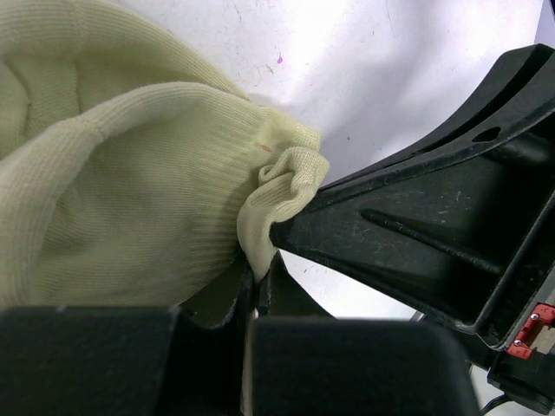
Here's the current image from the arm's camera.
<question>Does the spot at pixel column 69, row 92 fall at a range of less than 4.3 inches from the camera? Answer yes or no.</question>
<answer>yes</answer>
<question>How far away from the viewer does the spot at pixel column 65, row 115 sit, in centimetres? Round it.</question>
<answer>8 centimetres</answer>
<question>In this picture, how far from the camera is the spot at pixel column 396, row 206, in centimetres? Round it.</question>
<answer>12 centimetres</answer>
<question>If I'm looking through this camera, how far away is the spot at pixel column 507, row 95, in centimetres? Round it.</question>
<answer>12 centimetres</answer>
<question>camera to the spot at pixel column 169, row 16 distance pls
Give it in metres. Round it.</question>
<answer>0.10 metres</answer>
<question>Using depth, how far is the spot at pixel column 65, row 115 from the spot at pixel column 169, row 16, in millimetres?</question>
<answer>45 millimetres</answer>
